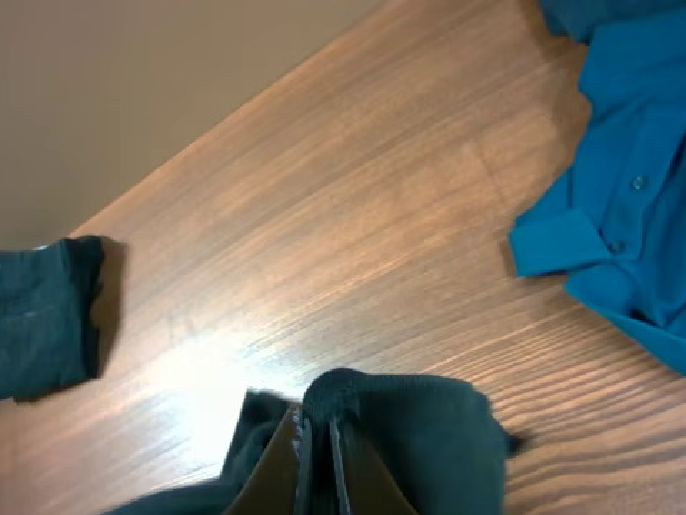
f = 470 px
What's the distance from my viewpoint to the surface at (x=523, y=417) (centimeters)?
42.9 cm

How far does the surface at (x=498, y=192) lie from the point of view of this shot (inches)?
20.0 in

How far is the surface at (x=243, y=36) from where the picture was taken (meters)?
0.645 m

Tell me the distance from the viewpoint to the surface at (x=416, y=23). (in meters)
0.638 m

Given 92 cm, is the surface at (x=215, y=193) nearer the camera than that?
yes

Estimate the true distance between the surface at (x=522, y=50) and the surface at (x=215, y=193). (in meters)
0.465 m

